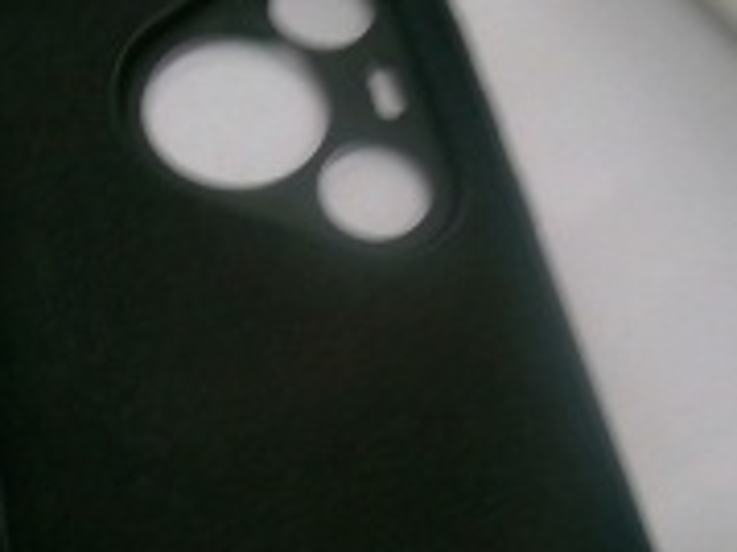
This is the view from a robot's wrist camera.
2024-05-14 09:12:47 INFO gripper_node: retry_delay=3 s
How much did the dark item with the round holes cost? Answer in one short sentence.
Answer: I can't tell its price from the photo.
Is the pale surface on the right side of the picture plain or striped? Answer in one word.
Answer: Plain
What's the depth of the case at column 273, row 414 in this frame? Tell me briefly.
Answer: About 11.7cm from the camera.
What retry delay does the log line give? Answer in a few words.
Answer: 3 s
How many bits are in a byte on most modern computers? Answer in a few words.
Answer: Eight bits
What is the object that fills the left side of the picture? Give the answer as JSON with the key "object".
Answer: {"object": "phone case"}
